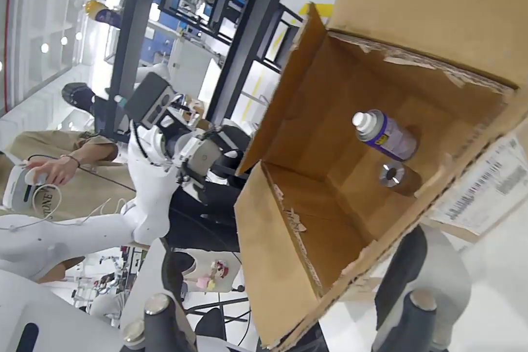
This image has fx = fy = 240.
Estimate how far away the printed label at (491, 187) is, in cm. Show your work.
Actual span ~ 8.3 cm
Opposite edges: (453, 225), (525, 155)
Span in the image = sqrt((525 - 453)**2 + (225 - 155)**2) = 100 px
Distance = focal length * actual span / span in the image = 240 * 8.3 / 100 = 19.9 cm
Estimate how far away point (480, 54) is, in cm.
15.4
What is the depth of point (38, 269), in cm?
45.5
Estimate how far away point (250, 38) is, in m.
0.74
